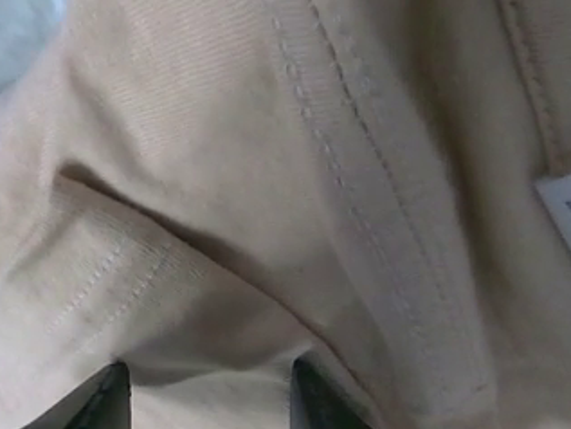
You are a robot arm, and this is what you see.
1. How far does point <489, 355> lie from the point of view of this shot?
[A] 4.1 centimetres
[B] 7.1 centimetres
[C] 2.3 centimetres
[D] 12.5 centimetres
[D]
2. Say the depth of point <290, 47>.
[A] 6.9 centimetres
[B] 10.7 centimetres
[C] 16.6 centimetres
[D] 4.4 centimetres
[B]
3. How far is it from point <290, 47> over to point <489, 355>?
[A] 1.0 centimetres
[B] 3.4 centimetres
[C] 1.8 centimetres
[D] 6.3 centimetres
[D]
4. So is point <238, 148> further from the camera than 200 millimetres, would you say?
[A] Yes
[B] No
[B]
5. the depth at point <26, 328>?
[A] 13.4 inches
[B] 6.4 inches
[B]
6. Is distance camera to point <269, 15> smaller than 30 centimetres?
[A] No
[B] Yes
[B]
